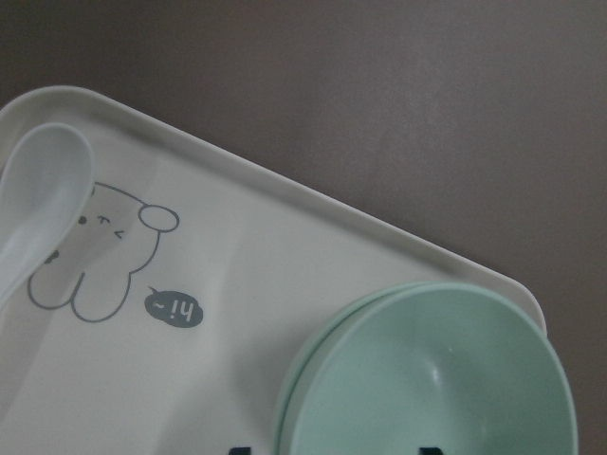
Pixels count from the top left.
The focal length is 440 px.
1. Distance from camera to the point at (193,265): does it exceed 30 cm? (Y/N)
N
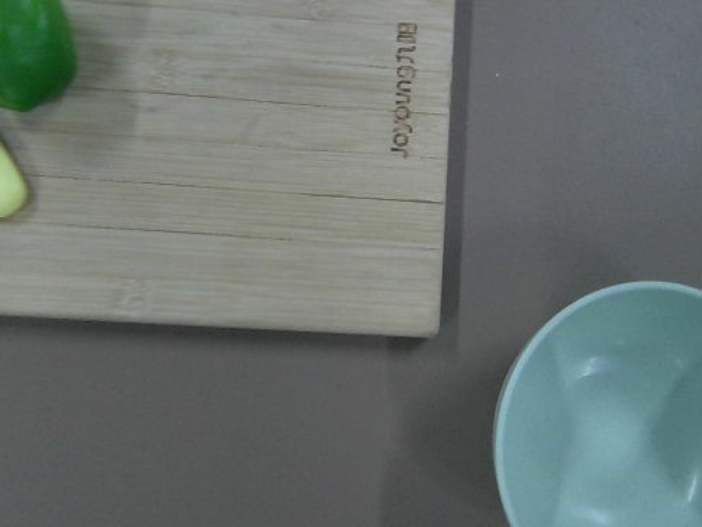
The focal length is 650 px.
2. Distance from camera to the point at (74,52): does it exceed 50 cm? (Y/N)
N
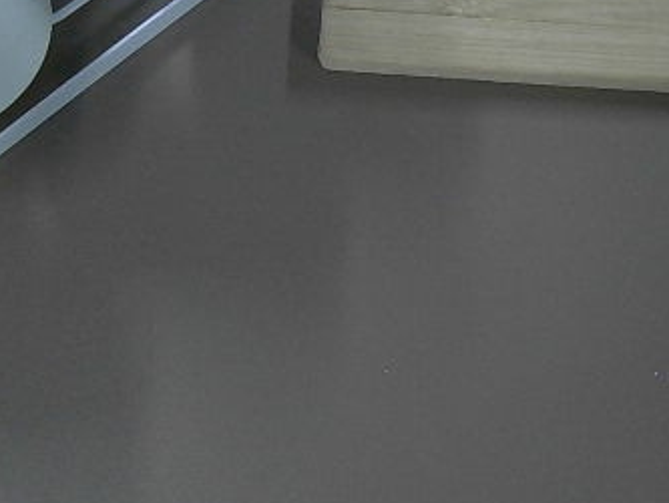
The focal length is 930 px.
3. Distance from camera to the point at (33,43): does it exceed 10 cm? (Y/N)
Y
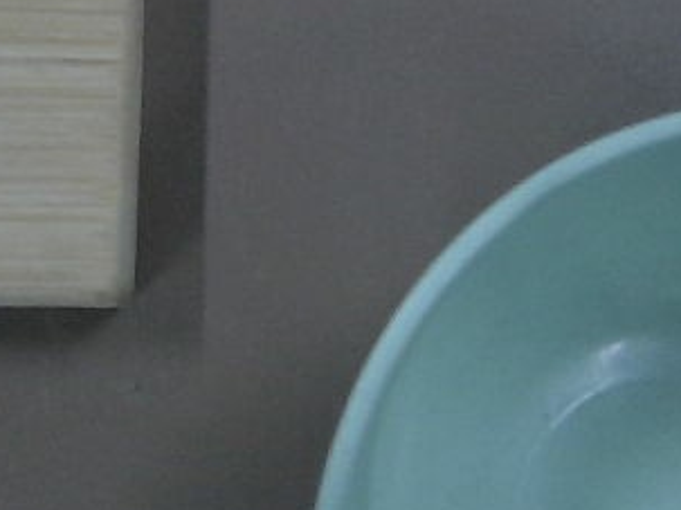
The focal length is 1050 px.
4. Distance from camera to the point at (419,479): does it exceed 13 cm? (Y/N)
Y
